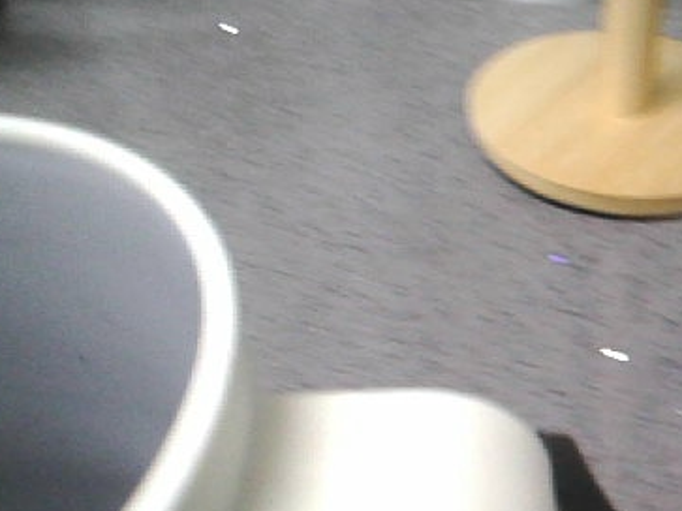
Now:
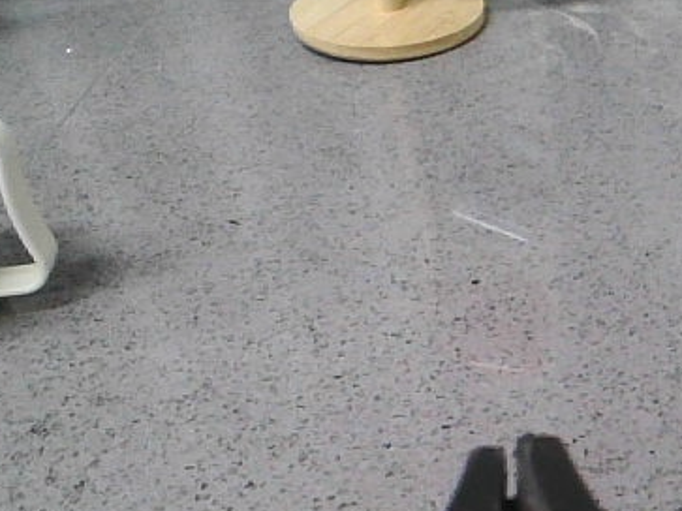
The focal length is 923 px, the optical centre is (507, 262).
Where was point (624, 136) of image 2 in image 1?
out of view
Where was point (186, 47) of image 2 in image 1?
[305, 134]
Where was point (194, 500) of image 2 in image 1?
out of view
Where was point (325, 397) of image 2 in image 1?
out of view
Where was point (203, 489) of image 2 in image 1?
out of view
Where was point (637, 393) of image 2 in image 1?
out of view
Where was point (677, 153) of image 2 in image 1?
out of view
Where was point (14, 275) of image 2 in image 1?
out of view
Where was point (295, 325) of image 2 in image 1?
out of view
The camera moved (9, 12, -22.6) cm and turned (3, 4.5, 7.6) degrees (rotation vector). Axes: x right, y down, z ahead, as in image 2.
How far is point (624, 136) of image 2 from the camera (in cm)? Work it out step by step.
Match in image 1: out of view, so can't triangulate
Depth ≈ 47.4 cm
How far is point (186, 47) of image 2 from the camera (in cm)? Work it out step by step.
Match in image 1: (305, 134)
Lens distortion: small
Without the rotation = (305, 134) rotated by (-3, -4.5, -7.6) degrees = (217, 214)
Disparity in y = 214 - 47 = 167 px
Pixels from centre = 214 - 262 = -48 px
Depth = (focal length × move down - pixels from centre × move ahead) / disparity = (923 × 12 - (-48) × (-22.6)) / 167 = (11076 - 1084.8) / 167 = 9991.2 / 167 = 59.8 cm
